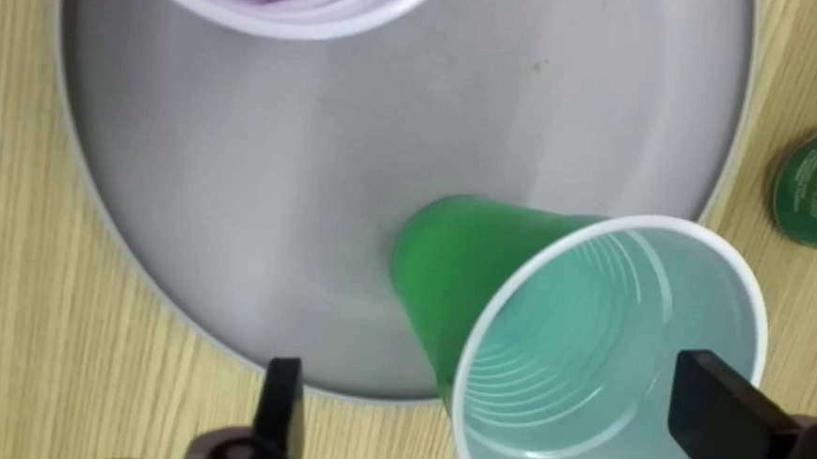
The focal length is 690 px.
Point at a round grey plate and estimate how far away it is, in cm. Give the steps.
Pixel: (543, 94)
Endpoints: (95, 187), (713, 187)
Size in the image = 713 - 95 = 618 px
Real size ~ 25.6 cm
Distance = focal length * real size / size in the image = 690 * 25.6 / 618 = 28.6 cm
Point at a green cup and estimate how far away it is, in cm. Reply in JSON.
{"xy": [560, 304], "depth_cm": 25.9}
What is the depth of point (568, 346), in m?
0.256
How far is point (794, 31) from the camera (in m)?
0.297
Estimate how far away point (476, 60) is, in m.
0.268
